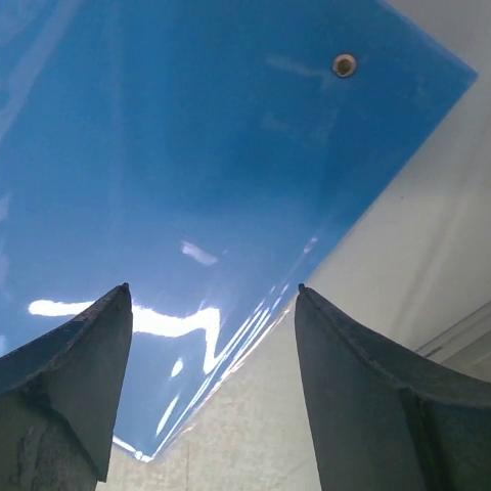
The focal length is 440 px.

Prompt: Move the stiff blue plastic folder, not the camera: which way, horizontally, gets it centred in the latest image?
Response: Right.

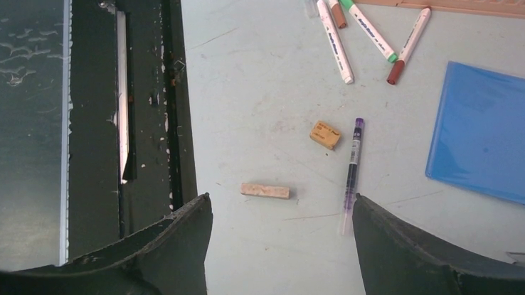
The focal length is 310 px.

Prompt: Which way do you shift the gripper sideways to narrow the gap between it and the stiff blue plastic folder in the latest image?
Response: Right.

